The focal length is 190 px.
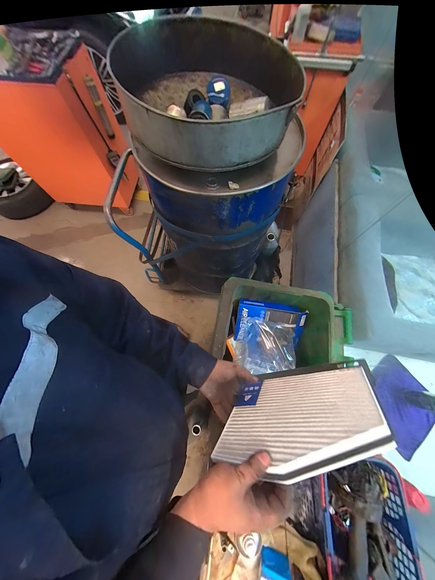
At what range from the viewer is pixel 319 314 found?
879 millimetres

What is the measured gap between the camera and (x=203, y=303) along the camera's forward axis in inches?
58.26

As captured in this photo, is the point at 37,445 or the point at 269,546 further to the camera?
the point at 269,546

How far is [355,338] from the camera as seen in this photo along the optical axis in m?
0.818

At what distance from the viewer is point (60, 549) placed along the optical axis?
12.6 cm

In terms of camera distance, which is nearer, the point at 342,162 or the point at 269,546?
the point at 269,546

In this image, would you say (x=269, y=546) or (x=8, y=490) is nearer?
(x=8, y=490)

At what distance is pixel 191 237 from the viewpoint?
738 mm

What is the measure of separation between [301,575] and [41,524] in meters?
0.736

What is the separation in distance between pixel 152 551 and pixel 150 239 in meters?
1.061

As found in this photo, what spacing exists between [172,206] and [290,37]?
124.3 centimetres

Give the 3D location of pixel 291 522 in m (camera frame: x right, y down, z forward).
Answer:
(0.212, 0.665, 0.532)

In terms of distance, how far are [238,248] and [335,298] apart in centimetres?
56.6

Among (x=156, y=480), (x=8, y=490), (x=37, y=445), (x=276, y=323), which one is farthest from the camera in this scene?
(x=276, y=323)

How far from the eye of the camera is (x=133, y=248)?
1.579 m

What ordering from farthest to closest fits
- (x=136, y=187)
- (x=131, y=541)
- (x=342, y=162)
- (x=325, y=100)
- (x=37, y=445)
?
(x=136, y=187) → (x=325, y=100) → (x=342, y=162) → (x=131, y=541) → (x=37, y=445)

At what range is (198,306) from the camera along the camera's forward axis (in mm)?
1481

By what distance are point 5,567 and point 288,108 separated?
71.1 cm

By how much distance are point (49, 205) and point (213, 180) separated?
210.7 centimetres

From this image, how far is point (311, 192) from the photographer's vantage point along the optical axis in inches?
55.77

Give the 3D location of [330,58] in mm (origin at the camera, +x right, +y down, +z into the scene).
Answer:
(614, -1259, 1010)

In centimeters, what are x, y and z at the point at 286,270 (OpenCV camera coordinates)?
(57.3, -16.2, 155.3)

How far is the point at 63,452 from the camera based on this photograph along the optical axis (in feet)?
0.541
